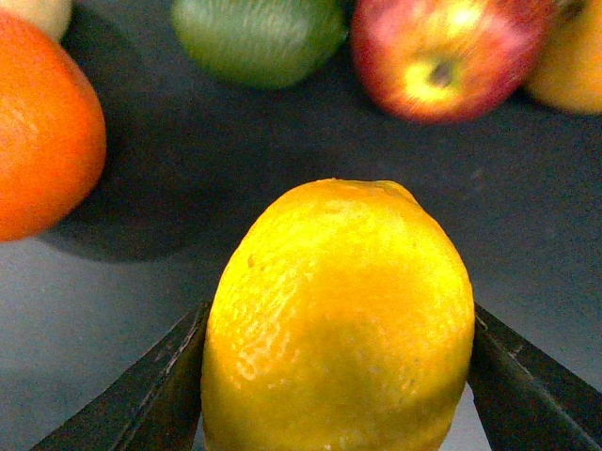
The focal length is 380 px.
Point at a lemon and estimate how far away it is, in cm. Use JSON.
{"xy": [340, 318], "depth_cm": 7.0}
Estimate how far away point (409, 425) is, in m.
0.070
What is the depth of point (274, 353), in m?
0.070
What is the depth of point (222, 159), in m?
0.194
